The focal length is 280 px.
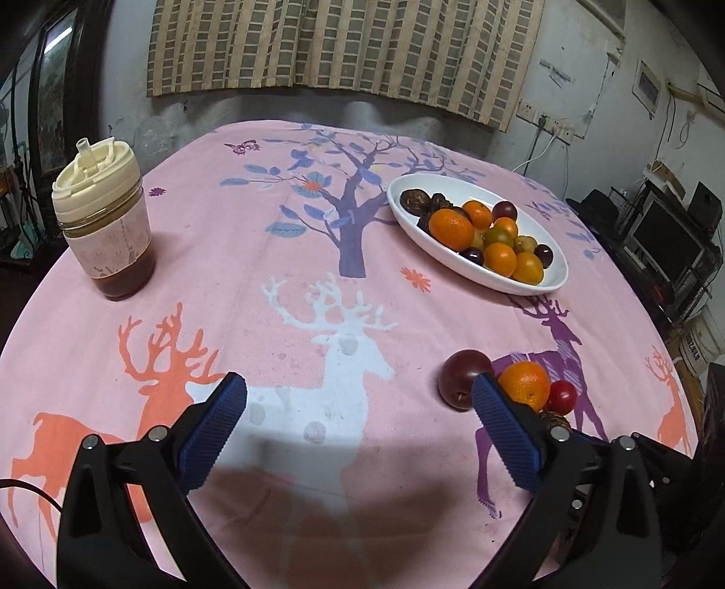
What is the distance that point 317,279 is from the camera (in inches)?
9.21

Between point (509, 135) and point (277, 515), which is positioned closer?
point (277, 515)

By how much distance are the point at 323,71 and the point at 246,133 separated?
0.430 meters

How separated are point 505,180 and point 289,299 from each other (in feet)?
2.020

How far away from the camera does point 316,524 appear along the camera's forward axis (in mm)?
109

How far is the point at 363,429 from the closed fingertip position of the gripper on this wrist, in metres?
0.050

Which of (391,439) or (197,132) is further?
(197,132)

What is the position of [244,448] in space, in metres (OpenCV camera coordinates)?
(-0.065, 0.085, 0.131)

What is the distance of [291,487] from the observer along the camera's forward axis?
122mm

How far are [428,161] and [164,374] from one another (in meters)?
0.541

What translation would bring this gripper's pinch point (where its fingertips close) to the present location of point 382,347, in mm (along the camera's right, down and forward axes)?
(17, 0, 68)

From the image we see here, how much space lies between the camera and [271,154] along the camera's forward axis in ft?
1.334

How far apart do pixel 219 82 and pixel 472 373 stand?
1.153 m

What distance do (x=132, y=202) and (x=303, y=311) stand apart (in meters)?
0.162

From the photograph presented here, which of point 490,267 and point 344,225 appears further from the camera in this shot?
point 344,225

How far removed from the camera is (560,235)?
42.9 cm

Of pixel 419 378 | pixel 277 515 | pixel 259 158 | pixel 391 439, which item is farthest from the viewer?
pixel 259 158

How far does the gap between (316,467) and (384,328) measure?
0.373 ft

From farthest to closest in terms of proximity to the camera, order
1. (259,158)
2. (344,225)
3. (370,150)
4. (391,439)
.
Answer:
(370,150) > (259,158) > (344,225) > (391,439)

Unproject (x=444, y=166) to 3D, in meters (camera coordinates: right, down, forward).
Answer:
(0.176, -0.270, 0.508)

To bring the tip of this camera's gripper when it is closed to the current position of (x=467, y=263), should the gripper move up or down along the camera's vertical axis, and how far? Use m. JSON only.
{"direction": "up", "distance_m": 0.066}

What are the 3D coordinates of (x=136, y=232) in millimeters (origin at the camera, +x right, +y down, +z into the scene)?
(-173, -51, 161)

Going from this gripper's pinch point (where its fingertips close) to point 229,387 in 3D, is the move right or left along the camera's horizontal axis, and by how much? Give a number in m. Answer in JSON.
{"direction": "left", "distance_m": 0.049}

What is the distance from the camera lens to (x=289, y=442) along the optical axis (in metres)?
0.140

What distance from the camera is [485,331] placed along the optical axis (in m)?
0.226

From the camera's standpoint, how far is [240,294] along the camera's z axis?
20.7 centimetres

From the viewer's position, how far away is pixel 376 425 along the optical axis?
158mm
